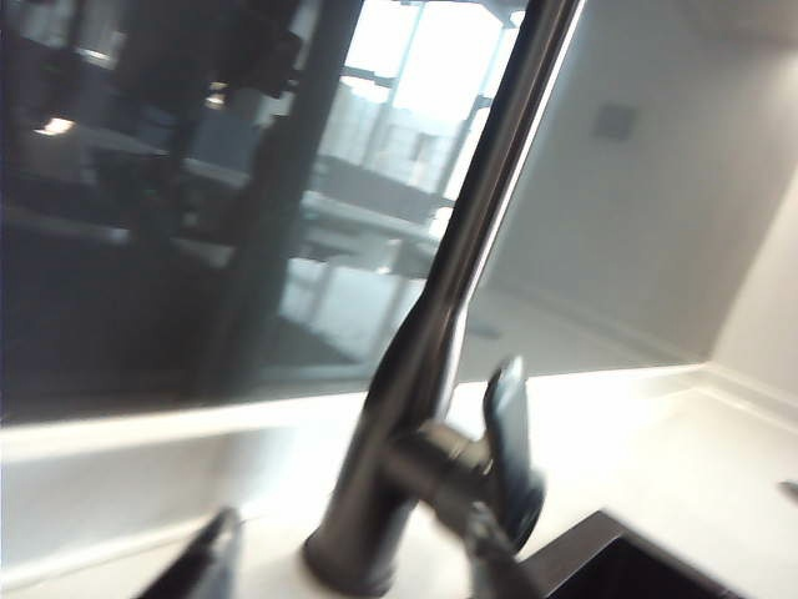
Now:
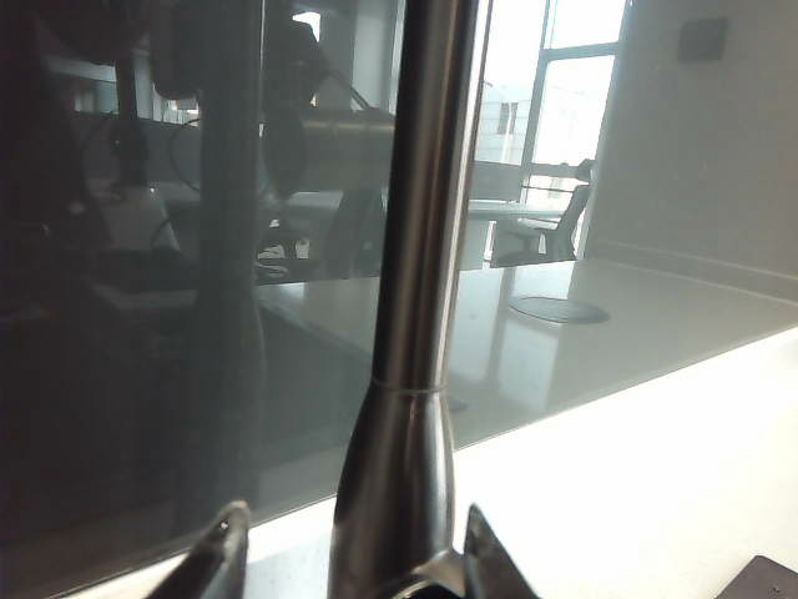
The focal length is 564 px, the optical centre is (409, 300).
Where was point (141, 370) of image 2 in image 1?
[222, 259]
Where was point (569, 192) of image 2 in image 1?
hidden
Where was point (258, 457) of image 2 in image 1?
[271, 350]
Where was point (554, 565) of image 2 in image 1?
hidden
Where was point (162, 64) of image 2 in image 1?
[298, 47]
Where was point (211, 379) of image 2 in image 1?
[260, 280]
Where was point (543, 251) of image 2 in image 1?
hidden
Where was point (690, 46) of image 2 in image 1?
[601, 125]
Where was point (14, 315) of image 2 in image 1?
[162, 194]
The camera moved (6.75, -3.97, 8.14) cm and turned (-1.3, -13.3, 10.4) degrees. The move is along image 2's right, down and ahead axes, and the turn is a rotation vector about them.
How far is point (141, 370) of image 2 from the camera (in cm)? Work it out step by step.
In image 1: (222, 259)
Lens distortion: small
Corrected for the turn = (222, 259) rotated by (1.3, 13.3, -10.4) degrees = (353, 270)
Parallax in x = 353 − 141 = 212 px
Pixels from centre = 353 − 409 = -56 px
Depth = (focal length × move right − pixels from centre × move ahead) ÷ parallax = (564 × 6.75 − (-56) × 8.14) ÷ 212 = (3807 − (-455.84)) ÷ 212 = 4262.84 ÷ 212 = 20.1 cm
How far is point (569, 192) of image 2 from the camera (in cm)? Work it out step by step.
In image 1: hidden, so can't triangulate
Depth ≈ 33.9 cm
